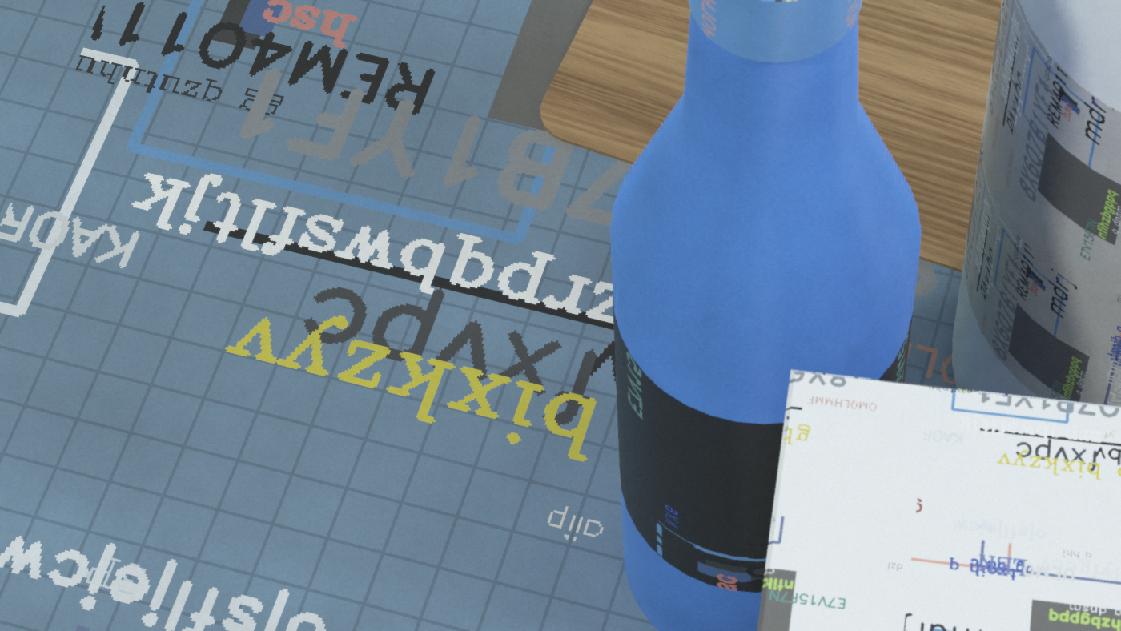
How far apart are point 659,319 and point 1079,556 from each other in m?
0.100

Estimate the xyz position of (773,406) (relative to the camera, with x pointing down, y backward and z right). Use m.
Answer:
(0.018, -0.581, 0.041)

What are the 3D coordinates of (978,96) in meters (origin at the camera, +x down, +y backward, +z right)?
(-0.055, -0.763, 0.106)

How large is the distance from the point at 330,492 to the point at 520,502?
0.045m

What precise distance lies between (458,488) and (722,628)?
0.079 meters

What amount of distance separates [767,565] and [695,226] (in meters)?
0.072

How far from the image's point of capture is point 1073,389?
2.163 feet

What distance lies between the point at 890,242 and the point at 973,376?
0.141 meters

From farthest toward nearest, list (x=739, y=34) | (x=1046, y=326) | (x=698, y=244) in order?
(x=1046, y=326), (x=698, y=244), (x=739, y=34)

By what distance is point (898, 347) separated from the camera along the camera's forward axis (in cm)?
59.1

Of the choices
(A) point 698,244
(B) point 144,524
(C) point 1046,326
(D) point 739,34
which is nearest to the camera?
(D) point 739,34

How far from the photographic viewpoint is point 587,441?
71.7cm

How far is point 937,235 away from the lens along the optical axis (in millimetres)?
742

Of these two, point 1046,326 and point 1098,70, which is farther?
point 1046,326

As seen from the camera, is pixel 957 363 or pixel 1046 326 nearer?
pixel 1046 326

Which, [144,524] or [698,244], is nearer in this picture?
[698,244]

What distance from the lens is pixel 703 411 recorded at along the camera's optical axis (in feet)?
1.929

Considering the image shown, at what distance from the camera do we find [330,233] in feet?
2.460

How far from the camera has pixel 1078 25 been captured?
1.846ft

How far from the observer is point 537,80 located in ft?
2.532

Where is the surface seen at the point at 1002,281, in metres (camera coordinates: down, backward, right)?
(-0.007, -0.654, 0.096)

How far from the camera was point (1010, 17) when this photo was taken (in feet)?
1.957

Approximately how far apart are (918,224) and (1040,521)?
8.4 cm
